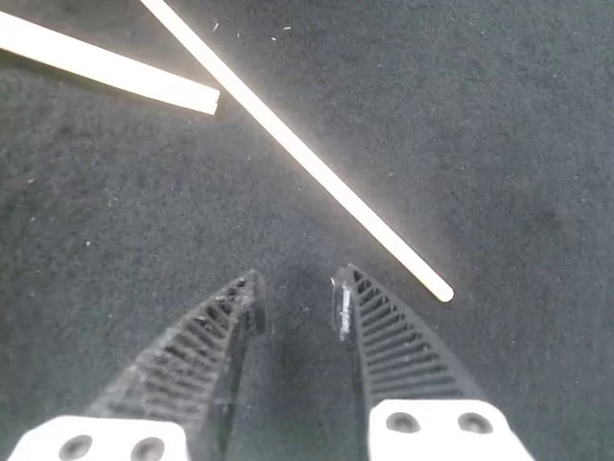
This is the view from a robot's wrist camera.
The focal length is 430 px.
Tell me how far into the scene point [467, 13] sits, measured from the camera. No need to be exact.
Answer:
About 0.19 m from the camera.
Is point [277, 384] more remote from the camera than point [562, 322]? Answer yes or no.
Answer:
no
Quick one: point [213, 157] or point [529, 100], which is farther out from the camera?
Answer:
Probably point [529, 100].
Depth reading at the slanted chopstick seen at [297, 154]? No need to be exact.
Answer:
Roughly 0.16 m from the viewpoint.
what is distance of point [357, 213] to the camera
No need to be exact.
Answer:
It's about 0.16 m away.
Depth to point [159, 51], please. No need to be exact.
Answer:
0.16 m, roughly.
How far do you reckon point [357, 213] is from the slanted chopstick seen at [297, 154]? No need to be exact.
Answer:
Around 0.03 m, point to point.
